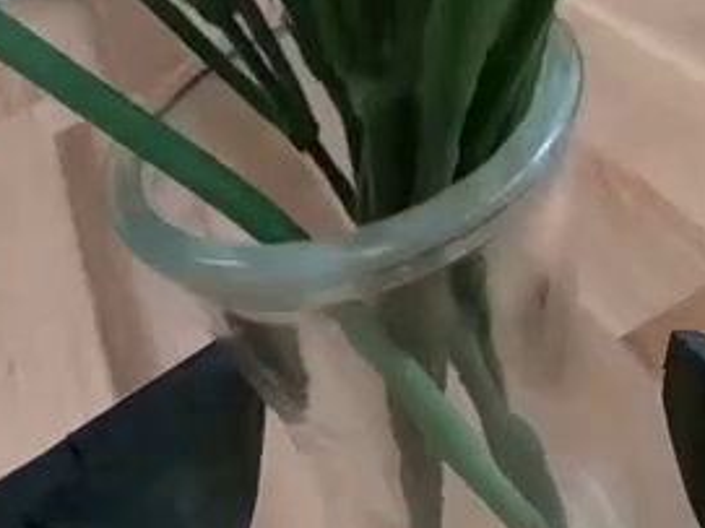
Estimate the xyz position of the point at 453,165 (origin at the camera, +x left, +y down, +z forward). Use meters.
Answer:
(-0.011, -0.010, 0.086)

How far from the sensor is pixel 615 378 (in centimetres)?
21.3

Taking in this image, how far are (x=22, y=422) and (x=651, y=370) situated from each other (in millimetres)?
187

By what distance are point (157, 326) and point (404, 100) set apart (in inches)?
8.43

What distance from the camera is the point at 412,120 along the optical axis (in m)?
0.08

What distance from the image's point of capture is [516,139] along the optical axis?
0.08 m

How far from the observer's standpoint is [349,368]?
0.09 meters

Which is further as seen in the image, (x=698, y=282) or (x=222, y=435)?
(x=698, y=282)

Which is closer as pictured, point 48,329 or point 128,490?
point 128,490

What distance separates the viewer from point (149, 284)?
0.30 m

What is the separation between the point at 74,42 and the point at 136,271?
215 millimetres

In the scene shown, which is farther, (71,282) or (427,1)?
(71,282)

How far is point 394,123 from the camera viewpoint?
82 mm

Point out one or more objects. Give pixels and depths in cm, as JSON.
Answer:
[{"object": "green stalks", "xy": [409, 35], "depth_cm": 7.6}]

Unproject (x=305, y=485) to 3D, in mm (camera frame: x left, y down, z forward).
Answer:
(12, 56, 220)

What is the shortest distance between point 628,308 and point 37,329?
196 millimetres

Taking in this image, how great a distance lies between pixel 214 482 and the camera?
8.6cm

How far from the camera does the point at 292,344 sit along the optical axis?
9.1 centimetres
